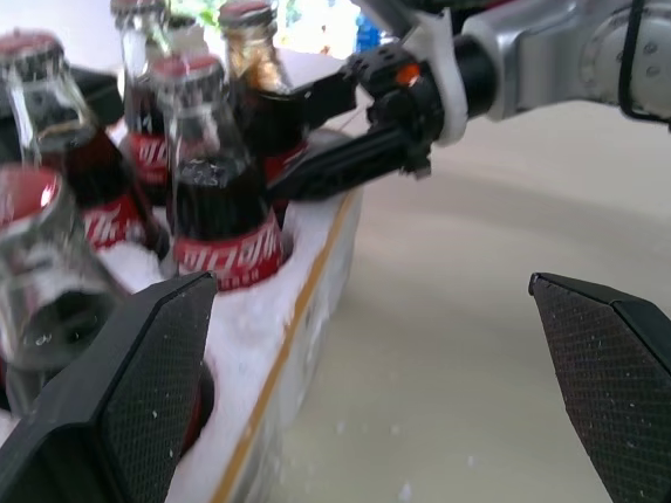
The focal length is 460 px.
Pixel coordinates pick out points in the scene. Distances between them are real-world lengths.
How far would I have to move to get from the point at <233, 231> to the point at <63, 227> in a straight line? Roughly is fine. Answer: 93 mm
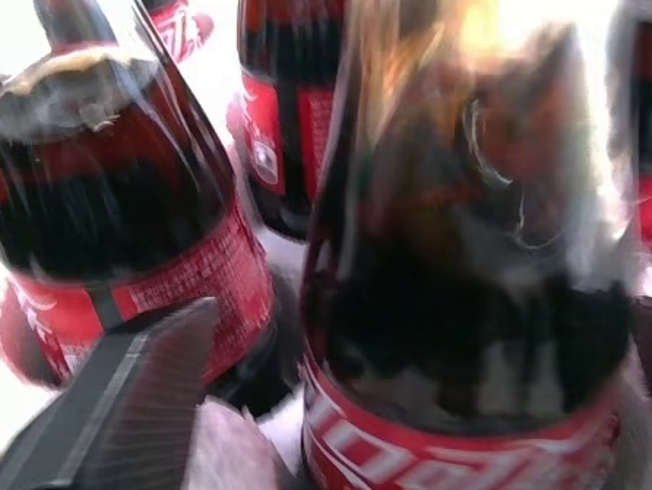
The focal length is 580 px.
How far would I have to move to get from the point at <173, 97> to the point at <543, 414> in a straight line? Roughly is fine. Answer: 85 mm
